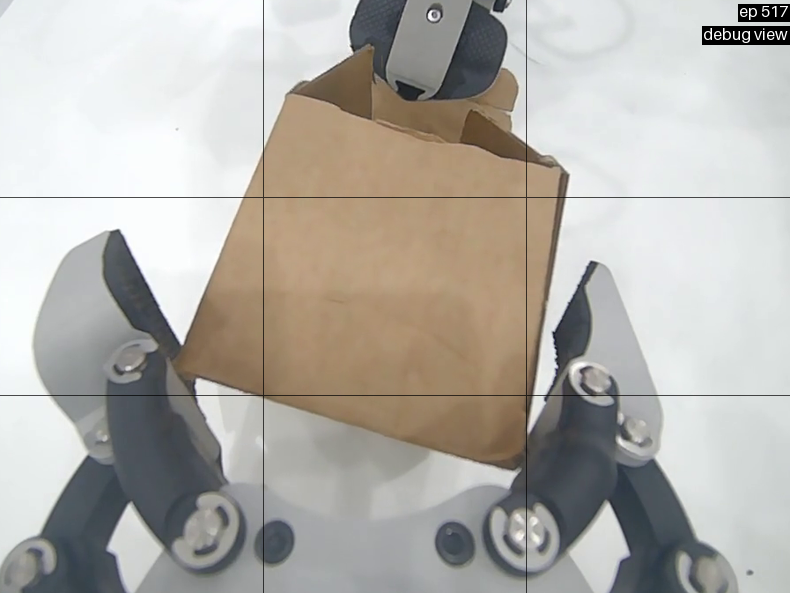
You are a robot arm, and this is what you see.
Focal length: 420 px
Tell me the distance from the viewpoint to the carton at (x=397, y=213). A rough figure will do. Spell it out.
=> One hundred three millimetres
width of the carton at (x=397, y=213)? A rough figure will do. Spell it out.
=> Seventy-nine millimetres
